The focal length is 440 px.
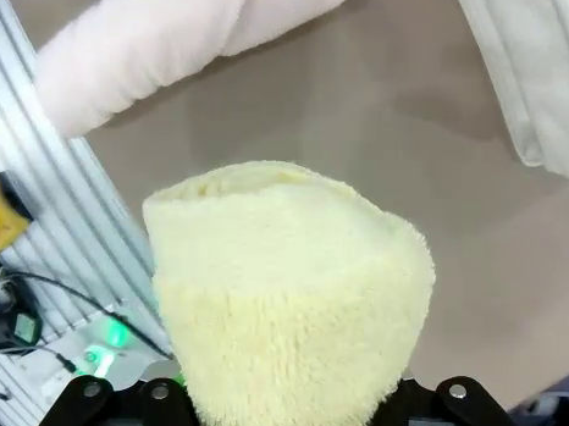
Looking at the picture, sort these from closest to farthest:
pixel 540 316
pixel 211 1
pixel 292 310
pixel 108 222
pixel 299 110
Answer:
1. pixel 292 310
2. pixel 211 1
3. pixel 299 110
4. pixel 540 316
5. pixel 108 222

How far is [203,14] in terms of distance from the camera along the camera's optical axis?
23.9cm

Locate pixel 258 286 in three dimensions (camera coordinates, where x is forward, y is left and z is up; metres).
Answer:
(0.086, 0.005, -0.014)

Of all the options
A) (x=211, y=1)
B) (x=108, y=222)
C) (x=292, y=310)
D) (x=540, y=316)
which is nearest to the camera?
(x=292, y=310)

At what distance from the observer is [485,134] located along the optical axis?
33.9 centimetres

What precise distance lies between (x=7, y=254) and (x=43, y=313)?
94 mm

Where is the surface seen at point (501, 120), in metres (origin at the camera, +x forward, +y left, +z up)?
(0.335, -0.181, 0.079)

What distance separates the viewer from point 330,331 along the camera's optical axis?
88 mm

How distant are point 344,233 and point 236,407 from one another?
4.7 centimetres

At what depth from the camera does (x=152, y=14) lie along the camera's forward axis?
237mm

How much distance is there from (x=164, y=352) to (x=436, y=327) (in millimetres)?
351

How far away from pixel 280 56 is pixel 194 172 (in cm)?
11.1

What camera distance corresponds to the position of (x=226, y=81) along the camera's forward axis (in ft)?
1.051

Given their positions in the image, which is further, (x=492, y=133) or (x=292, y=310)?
(x=492, y=133)

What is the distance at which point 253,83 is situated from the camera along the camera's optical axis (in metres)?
0.322

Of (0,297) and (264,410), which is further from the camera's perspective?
(0,297)

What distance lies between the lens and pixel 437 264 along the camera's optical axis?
37.7cm

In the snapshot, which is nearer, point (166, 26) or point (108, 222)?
point (166, 26)

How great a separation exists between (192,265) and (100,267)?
1.568ft

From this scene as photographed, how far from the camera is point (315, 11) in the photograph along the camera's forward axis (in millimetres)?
264

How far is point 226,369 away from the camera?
93 millimetres

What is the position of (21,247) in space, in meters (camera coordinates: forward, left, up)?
(0.506, 0.342, -0.042)

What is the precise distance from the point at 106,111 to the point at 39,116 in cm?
25.6
